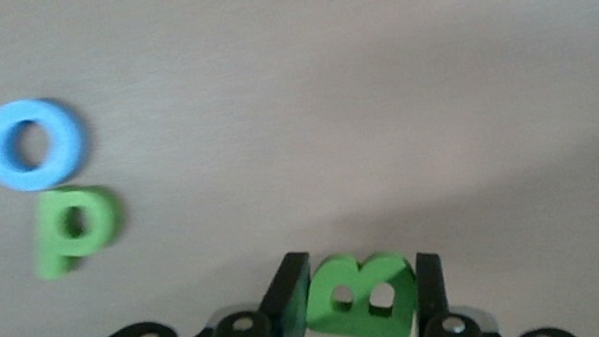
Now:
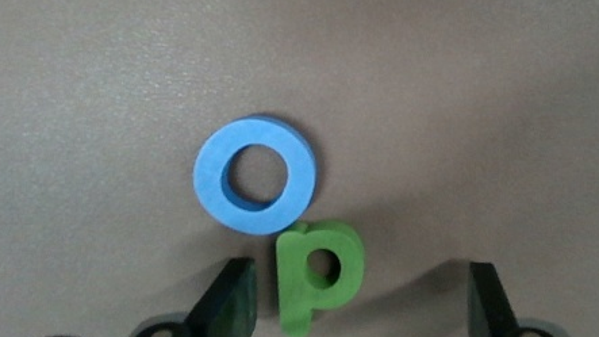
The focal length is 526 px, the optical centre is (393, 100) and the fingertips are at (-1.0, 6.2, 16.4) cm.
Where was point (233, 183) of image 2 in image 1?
[12, 151]
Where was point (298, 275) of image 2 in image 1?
[49, 226]
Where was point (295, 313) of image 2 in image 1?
[47, 258]
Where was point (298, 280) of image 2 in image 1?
[49, 231]
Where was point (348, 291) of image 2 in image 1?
[92, 242]
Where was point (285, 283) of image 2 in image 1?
[41, 233]
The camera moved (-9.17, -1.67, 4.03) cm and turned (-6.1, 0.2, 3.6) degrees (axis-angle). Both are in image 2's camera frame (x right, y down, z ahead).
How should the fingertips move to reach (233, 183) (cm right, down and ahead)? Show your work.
Match in image 1: (12, 151)
Lens distortion: small
With the camera's turn undone = (12, 151) rotated by (6.1, -0.2, -3.6) degrees = (14, 119)
Disparity in x = 14 - 233 = -219 px
Pixels from centre = 14 - 393 = -379 px
Depth = (focal length × move right - pixels from centre × move ahead) / disparity = (526 × (-9.17) - (-379) × 4.03) / (-219) = (-4823.42 - (-1527.37)) / (-219) = -3296.05 / (-219) = 15.1 cm
Right of the camera = (x - centre x) × depth / focal length = (233 - 393) × 15.1 / 526 = -4.6 cm
Down from the camera = (y - centre y) × depth / focal length = (183 - 100) × 15.1 / 526 = 2.4 cm
Offset = (right, down, depth) - fingertips = (-4.6, 2.4, 15.1) - (-1.0, 6.2, 16.4) = (-3.6, -3.8, -1.3) cm
Between the fingers? no
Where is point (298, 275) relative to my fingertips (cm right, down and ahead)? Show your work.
Match in image 1: (49, 226)
Lens distortion: small
With the camera's turn undone = (49, 226) rotated by (6.1, -0.2, -3.6) degrees = (61, 189)
Disparity in x = 61 - 298 = -237 px
Pixels from centre = 61 - 393 = -332 px
Depth = (focal length × move right - pixels from centre × move ahead) / disparity = (526 × (-9.17) - (-332) × 4.03) / (-237) = (-4823.42 - (-1337.96)) / (-237) = -3485.46 / (-237) = 14.7 cm
Right of the camera = (x - centre x) × depth / focal length = (298 - 393) × 14.7 / 526 = -2.7 cm
Down from the camera = (y - centre y) × depth / focal length = (275 - 100) × 14.7 / 526 = 4.9 cm
Offset = (right, down, depth) - fingertips = (-2.7, 4.9, 14.7) - (-1.0, 6.2, 16.4) = (-1.7, -1.3, -1.7) cm
Between the fingers? maybe
